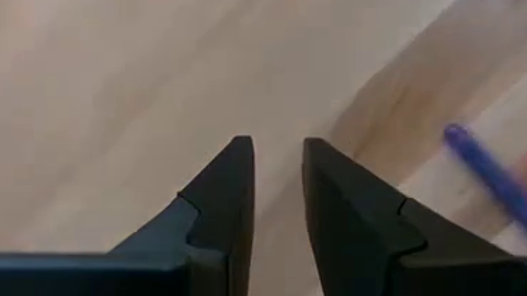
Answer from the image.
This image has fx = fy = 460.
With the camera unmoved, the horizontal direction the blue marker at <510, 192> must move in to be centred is left.
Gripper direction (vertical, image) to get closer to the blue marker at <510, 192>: down.
